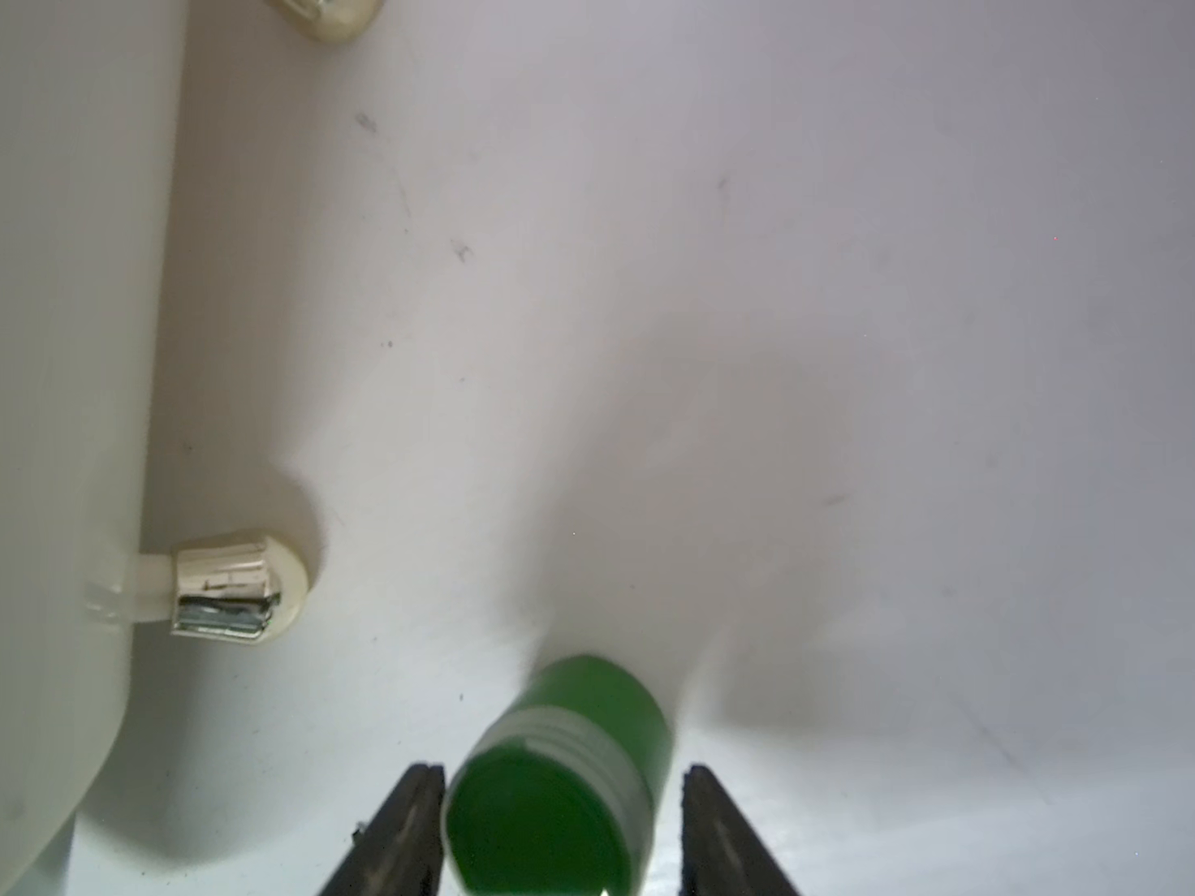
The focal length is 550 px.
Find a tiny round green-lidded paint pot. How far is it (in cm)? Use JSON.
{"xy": [555, 789], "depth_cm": 7.7}
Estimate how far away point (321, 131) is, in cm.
11.7
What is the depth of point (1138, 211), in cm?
7.5
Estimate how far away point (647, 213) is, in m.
0.097
